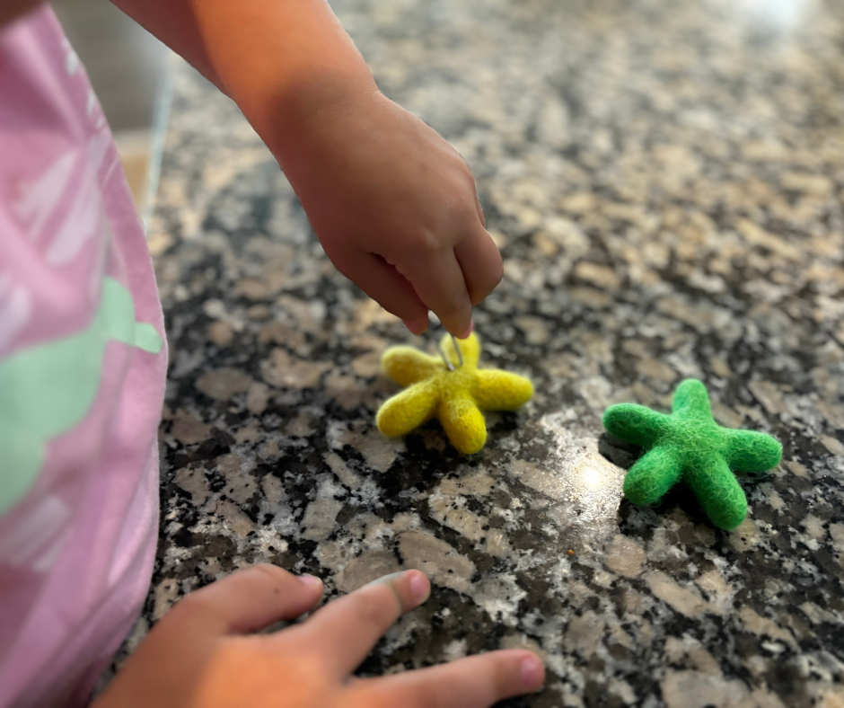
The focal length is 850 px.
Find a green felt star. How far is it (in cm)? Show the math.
Location: (691, 454)
Opposite edges: (603, 416), (774, 466)
Size in pixels = sqrt((774 - 603)^2 + (466 - 416)^2) = 178 px
True size: about 5.4 cm
Depth = focal length * true size / size in pixels = 850 * 5.4 / 178 = 25.8 cm
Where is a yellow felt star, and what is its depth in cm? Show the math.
Location: (447, 393)
Opposite edges: (388, 400), (531, 394)
Size in pixels = sqrt((531 - 388)^2 + (400 - 394)^2) = 143 px
True size: about 4.7 cm
Depth = focal length * true size / size in pixels = 850 * 4.7 / 143 = 27.9 cm
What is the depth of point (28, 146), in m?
0.212
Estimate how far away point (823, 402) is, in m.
0.291
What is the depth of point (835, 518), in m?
0.257
